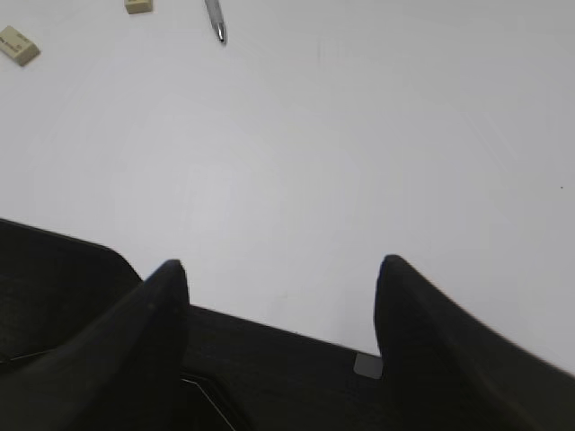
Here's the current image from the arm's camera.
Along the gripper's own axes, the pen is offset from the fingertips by 5.5 cm to the left, 5.9 cm up and 32.2 cm forward.
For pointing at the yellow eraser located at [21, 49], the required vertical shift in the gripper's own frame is up.
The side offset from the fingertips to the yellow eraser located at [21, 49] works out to 21.4 cm to the left.
